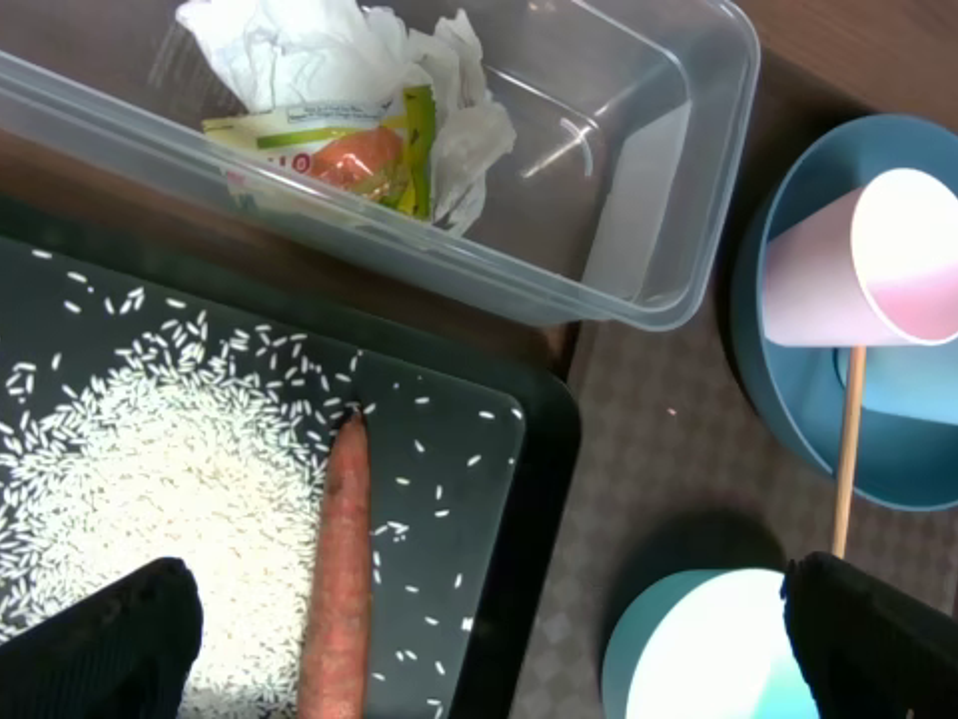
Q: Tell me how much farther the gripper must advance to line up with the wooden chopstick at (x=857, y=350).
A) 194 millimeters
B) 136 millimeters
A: A) 194 millimeters
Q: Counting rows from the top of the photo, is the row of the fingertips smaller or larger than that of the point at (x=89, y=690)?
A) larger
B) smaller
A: B) smaller
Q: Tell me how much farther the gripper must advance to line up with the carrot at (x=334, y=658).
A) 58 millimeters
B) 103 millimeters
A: B) 103 millimeters
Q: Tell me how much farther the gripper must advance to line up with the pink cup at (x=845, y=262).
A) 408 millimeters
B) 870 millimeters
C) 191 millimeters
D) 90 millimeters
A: C) 191 millimeters
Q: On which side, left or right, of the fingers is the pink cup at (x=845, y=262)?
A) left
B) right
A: B) right
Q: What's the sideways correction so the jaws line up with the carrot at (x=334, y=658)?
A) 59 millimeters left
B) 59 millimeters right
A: A) 59 millimeters left
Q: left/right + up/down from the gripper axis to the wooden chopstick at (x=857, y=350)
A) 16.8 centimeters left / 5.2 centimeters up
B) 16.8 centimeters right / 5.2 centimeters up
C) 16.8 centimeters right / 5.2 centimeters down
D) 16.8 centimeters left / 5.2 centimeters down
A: C) 16.8 centimeters right / 5.2 centimeters down
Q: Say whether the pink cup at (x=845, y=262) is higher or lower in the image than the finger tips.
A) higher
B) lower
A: A) higher
